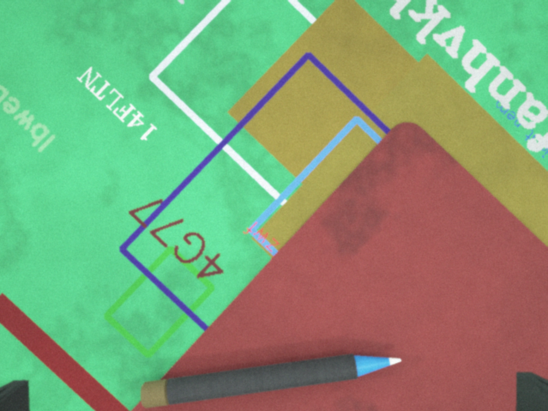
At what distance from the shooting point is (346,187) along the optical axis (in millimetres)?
205

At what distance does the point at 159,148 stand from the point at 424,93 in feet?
0.394

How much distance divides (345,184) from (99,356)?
13.1cm

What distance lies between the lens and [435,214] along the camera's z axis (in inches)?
8.13

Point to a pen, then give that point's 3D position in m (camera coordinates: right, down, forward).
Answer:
(259, 379), at (-0.006, 0.073, 0.193)

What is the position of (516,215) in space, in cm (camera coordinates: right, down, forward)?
(10.9, 0.5, 20.9)

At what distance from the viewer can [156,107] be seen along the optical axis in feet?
0.665

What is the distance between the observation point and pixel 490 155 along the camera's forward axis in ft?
0.684

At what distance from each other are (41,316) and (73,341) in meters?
0.018

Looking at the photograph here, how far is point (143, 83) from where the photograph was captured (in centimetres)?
20.3

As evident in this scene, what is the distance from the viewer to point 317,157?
205 mm

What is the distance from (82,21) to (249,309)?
14.5 centimetres

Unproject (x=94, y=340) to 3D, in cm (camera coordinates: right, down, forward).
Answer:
(-7.8, 5.8, 20.1)

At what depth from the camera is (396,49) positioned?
0.207 meters

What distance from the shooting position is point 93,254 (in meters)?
0.201
